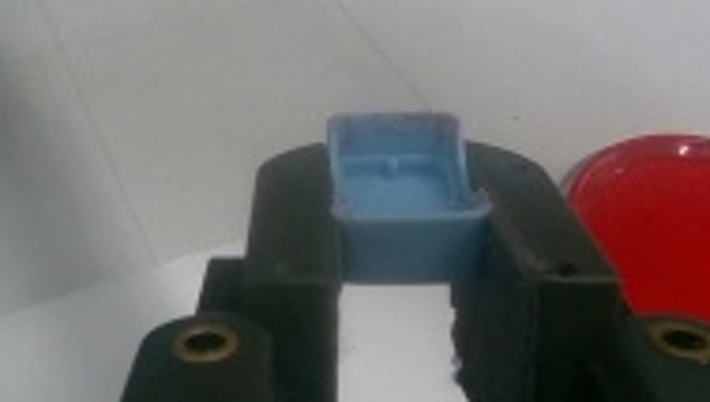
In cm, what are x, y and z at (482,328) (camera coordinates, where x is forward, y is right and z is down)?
(8.7, 1.3, 1.3)

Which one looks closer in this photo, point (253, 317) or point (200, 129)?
point (253, 317)

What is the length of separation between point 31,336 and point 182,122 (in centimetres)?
7.5

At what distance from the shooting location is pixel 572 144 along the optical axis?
0.771ft

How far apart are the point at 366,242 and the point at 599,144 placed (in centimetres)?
16.6

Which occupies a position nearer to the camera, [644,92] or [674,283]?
[674,283]

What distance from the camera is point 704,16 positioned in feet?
0.937

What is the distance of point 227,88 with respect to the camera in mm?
238

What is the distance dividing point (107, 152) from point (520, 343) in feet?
0.539

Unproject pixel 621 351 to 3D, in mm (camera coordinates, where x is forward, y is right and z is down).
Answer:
(71, 22, 13)

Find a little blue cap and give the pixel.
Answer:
[396, 193]

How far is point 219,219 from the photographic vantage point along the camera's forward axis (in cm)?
20.4

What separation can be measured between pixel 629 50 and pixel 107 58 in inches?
6.56

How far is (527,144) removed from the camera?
233 mm

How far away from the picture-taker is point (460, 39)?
0.264 metres

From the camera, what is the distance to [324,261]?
3.02 inches

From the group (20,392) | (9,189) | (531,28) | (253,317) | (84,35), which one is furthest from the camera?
(531,28)

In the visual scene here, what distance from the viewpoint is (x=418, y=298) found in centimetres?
19.3
